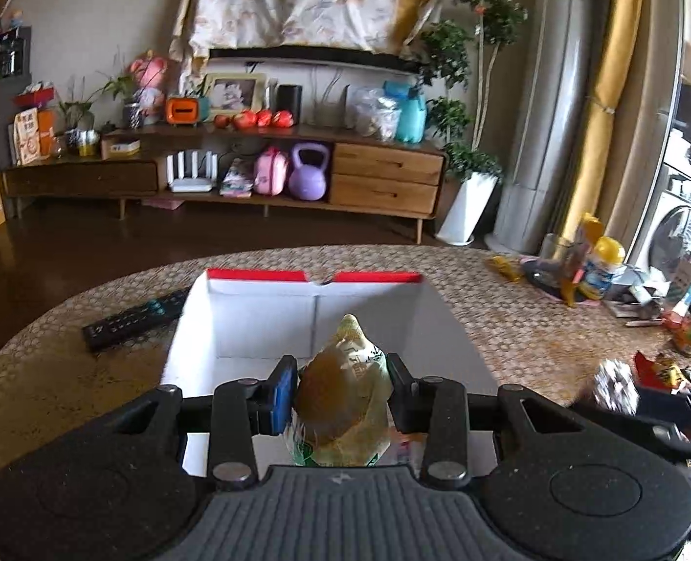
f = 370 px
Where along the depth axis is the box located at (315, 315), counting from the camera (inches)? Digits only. 13.5
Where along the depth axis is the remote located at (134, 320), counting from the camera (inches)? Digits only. 14.1
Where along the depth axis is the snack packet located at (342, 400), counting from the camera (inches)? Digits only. 4.4
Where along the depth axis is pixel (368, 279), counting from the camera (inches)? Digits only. 13.1
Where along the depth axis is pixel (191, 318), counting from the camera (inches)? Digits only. 10.3
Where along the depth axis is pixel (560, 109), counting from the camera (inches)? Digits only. 52.4
